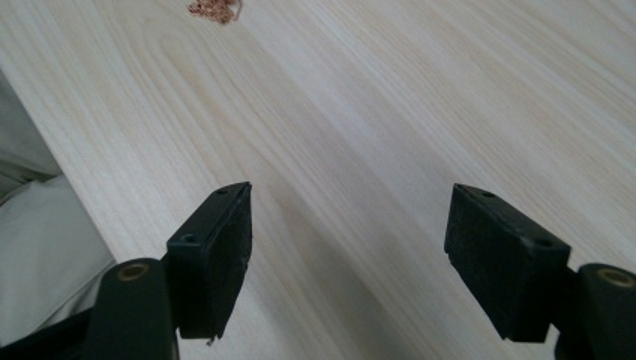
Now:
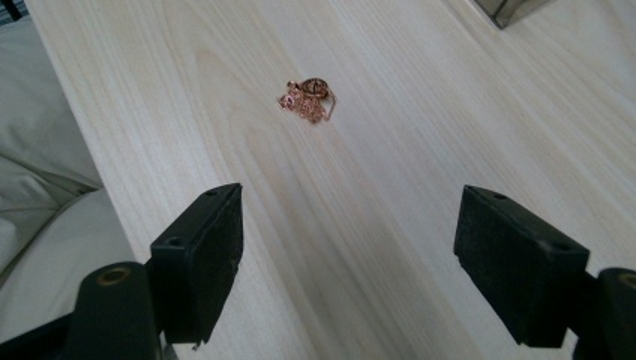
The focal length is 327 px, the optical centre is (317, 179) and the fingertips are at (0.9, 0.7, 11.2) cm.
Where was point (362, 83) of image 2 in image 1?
out of view
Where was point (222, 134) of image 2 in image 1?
[137, 43]
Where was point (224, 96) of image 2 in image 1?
[136, 10]
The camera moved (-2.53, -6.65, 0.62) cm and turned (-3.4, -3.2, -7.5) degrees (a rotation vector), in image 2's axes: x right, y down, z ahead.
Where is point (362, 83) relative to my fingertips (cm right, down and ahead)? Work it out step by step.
Same point in image 1: out of view, so can't triangulate
Depth by eye ~ 15.8 cm
Right of the camera = (x - centre x) * depth / focal length = (362 - 317) * 15.8 / 327 = 2.2 cm
Down from the camera = (y - centre y) * depth / focal length = (83 - 179) * 15.8 / 327 = -4.6 cm
Offset = (right, down, depth) - fingertips = (2.2, -4.6, 15.8) - (0.9, 0.7, 11.2) = (1.3, -5.3, 4.6) cm
Between the fingers? no
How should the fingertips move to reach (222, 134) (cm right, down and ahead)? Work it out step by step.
Same point in image 1: (137, 43)
Lens distortion: small
Without the rotation = (137, 43) rotated by (3.4, 3.2, 7.5) degrees = (176, 2)
Shift in y = 2 - 134 = -132 px
Pixels from centre = 2 - 179 = -177 px
Depth = (focal length * move down - pixels from centre * move ahead) / shift = (327 * (-6.65) - (-177) * 0.62) / (-132) = (-2174.55 - (-109.74)) / (-132) = -2064.81 / (-132) = 15.6 cm
Right of the camera = (x - centre x) * depth / focal length = (222 - 317) * 15.6 / 327 = -4.5 cm
Down from the camera = (y - centre y) * depth / focal length = (134 - 179) * 15.6 / 327 = -2.1 cm
Offset = (right, down, depth) - fingertips = (-4.5, -2.1, 15.6) - (0.9, 0.7, 11.2) = (-5.4, -2.8, 4.4) cm
Between the fingers? no
